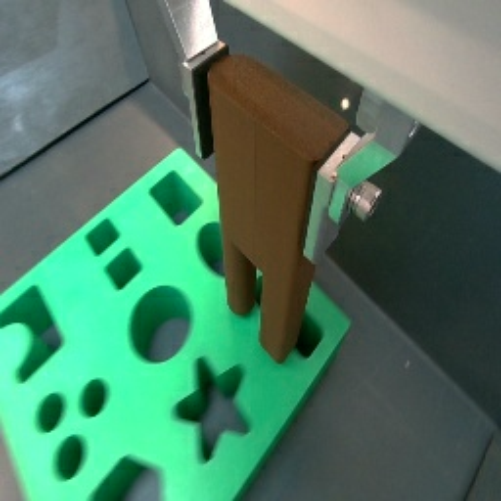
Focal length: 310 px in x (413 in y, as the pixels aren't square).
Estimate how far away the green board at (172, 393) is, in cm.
24.5
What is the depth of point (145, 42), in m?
0.46
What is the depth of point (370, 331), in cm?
30.0
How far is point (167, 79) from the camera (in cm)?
44.6
